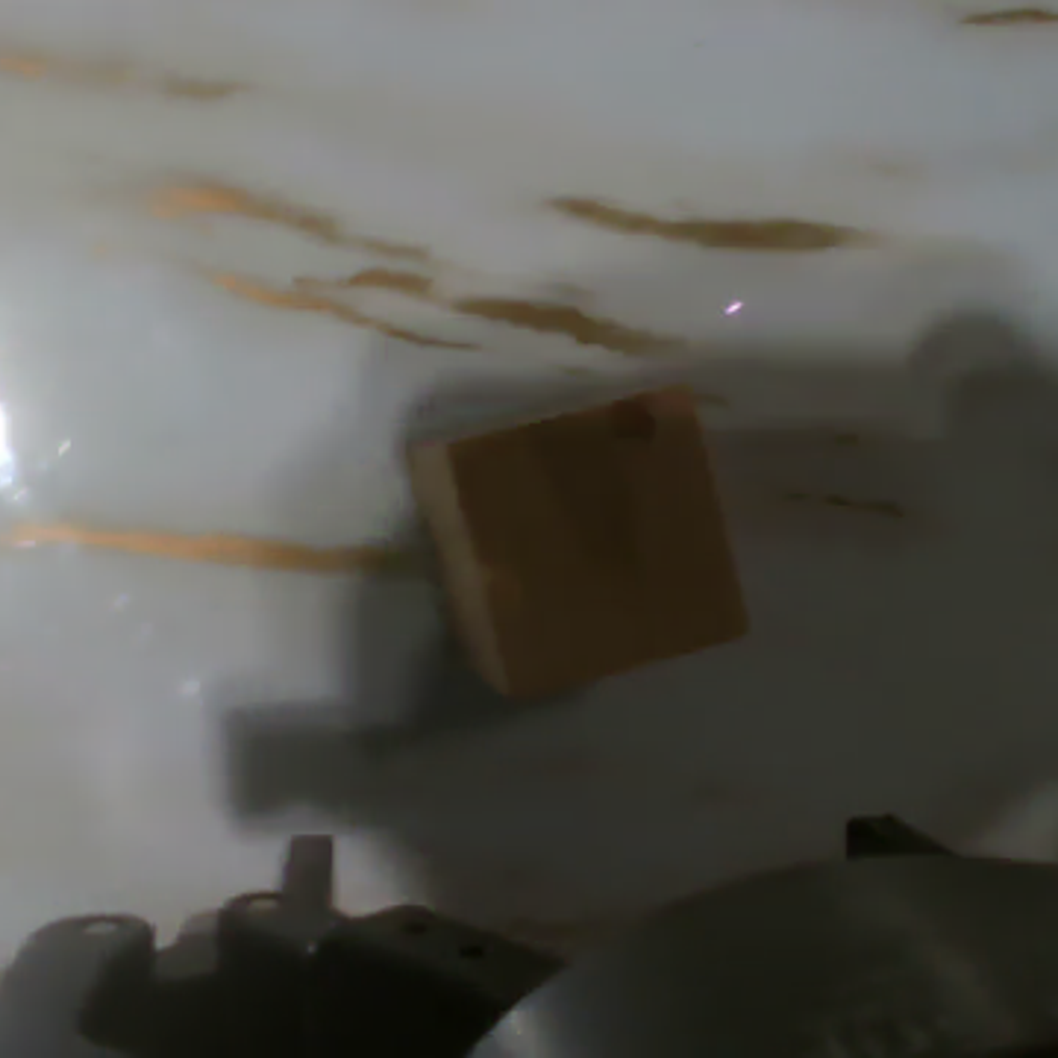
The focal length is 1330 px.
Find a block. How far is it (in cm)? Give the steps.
Location: (571, 515)
Edge pixels: (547, 417), (611, 671)
Size in the image = √((611 − 547)² + (671 − 417)²) = 262 px
Actual size ≈ 4.9 cm
Depth = focal length × actual size / size in the image = 1330 × 4.9 / 262 = 24.9 cm
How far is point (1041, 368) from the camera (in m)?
0.310
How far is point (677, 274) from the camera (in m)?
0.296
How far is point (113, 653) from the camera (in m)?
0.287
